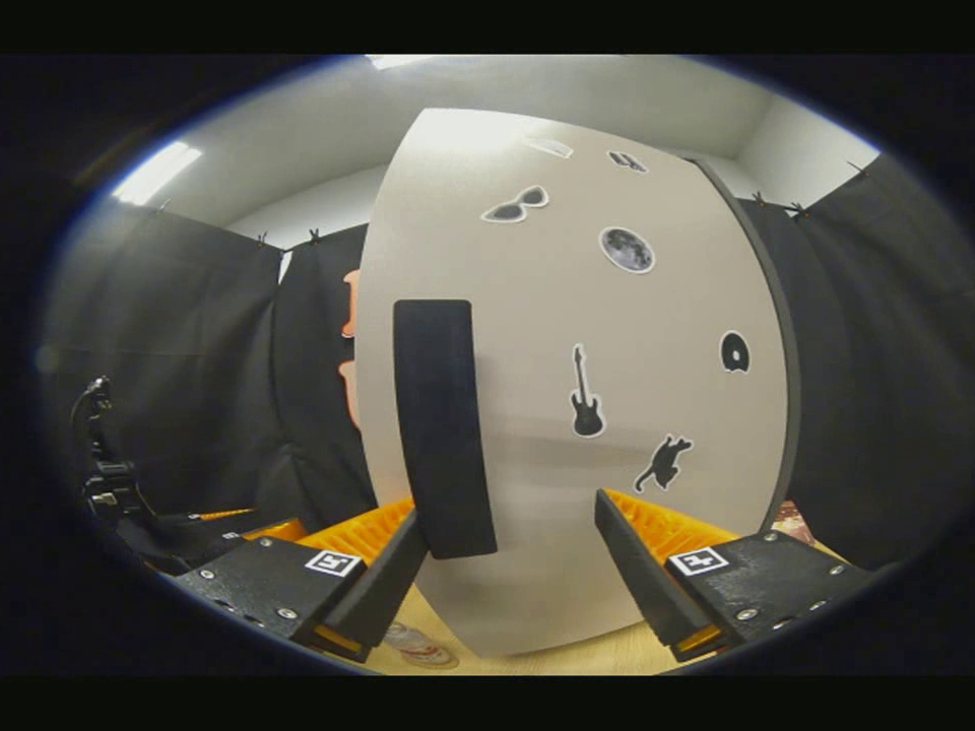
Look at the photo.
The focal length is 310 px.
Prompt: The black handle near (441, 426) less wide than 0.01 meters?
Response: No.

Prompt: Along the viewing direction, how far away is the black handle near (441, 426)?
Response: Approximately 11.9 centimeters.

